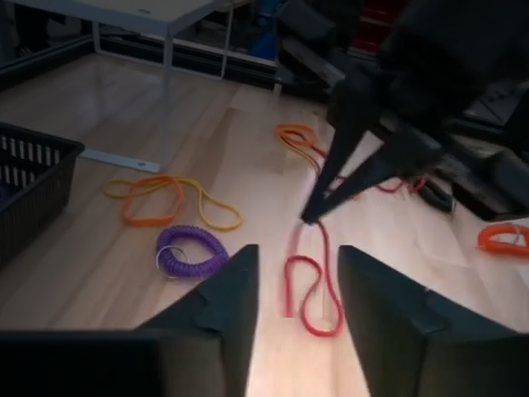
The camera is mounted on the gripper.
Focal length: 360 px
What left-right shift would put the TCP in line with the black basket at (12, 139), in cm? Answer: 20.0 cm left
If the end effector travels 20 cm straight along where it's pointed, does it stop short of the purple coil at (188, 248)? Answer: no
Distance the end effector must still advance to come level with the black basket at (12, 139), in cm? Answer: approx. 16.4 cm
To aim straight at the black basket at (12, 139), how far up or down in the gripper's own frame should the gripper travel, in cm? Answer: 0.9 cm up
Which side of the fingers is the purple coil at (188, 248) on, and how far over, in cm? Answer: 7.1 cm left
